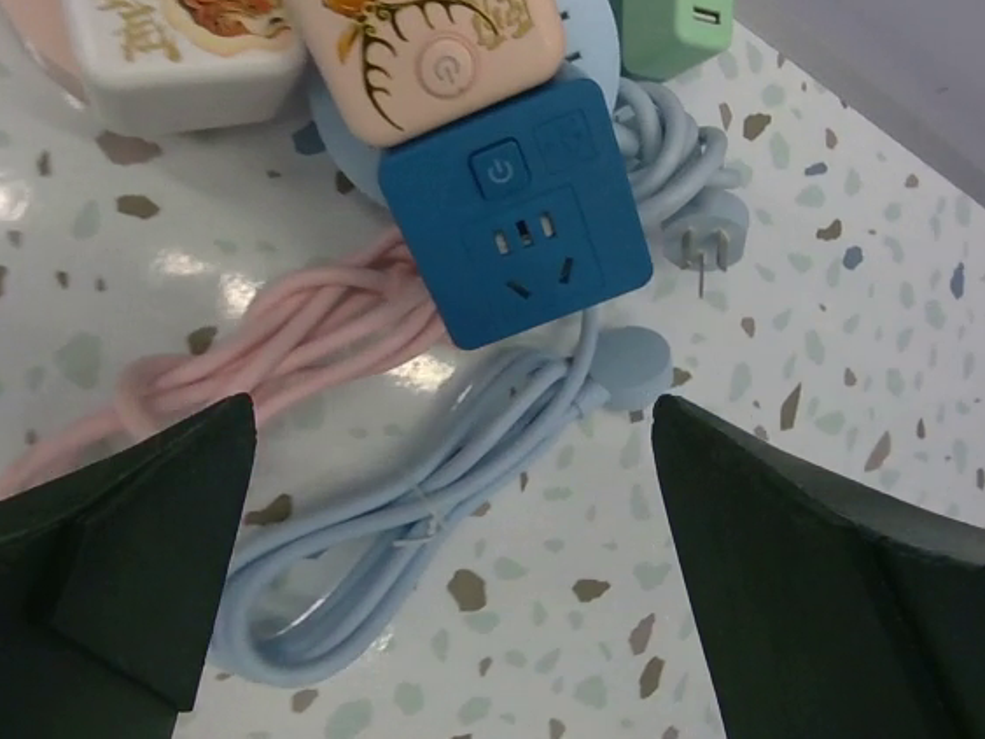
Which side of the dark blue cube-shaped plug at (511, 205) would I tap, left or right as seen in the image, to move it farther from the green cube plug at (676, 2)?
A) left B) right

B

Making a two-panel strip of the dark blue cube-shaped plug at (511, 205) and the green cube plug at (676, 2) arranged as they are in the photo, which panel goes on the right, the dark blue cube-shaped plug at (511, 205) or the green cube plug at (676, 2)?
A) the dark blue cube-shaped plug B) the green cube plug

B

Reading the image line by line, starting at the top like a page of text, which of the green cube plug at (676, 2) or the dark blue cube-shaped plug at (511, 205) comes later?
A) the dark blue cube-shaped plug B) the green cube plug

A

